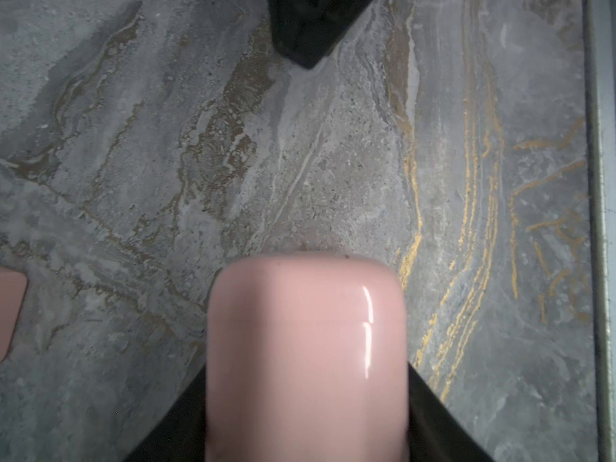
- further back: the spot at 526,336 or the spot at 96,168: the spot at 96,168
- depth of the spot at 52,375: 15.6 centimetres
- far object the spot at 87,149 vs the spot at 558,238: the spot at 87,149
- Distance (the spot at 427,298, the spot at 526,336): 5.3 centimetres
- direct distance the spot at 52,375–the spot at 25,311: 4.0 centimetres
- the spot at 427,298 range from camera: 14.2 centimetres
- Euclidean the spot at 87,149–the spot at 558,238: 27.8 centimetres
